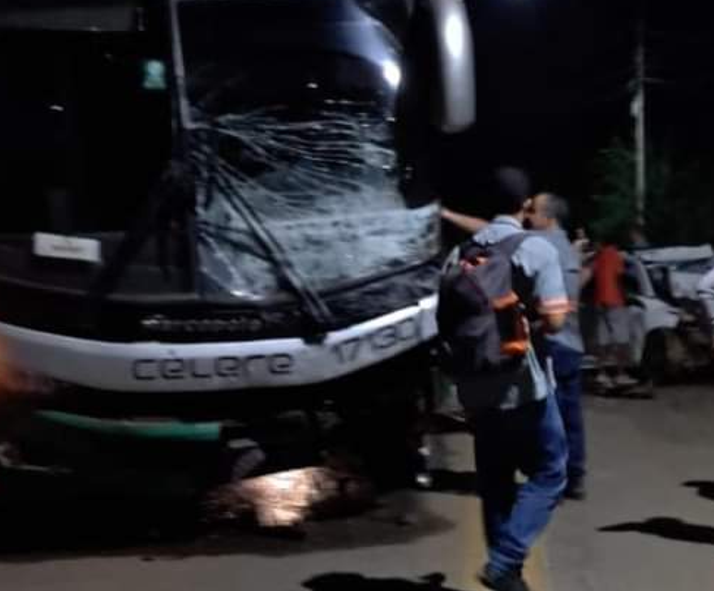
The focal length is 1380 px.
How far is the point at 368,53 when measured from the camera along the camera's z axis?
736 cm

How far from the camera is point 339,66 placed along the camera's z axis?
7.36 metres

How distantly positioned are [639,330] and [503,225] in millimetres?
8423

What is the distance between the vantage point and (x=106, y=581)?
6695 mm

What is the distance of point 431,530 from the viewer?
25.0ft

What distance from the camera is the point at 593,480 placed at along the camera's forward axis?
29.1ft

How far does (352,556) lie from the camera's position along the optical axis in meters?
7.09

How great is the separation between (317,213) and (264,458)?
132 cm

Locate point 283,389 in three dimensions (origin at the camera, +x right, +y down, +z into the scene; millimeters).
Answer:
(-378, 484, 7146)

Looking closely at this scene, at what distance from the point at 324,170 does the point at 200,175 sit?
0.69 metres

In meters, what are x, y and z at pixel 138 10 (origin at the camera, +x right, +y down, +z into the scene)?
(-1.13, -1.47, 7.09)

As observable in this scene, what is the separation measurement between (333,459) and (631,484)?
2.11m

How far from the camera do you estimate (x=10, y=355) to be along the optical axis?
6.94 meters

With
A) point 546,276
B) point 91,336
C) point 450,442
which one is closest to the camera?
point 546,276

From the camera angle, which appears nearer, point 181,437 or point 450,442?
point 181,437

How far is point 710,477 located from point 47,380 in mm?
4412

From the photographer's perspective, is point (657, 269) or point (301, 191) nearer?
point (301, 191)

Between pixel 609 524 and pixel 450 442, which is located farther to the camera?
pixel 450 442

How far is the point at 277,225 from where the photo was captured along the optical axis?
23.6ft

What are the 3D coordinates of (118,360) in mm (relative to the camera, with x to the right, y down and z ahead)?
(-1186, 320, 6872)

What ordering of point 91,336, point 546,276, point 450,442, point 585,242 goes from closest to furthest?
1. point 546,276
2. point 91,336
3. point 450,442
4. point 585,242

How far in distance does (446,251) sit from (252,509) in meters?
1.93

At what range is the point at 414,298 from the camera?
7.34m
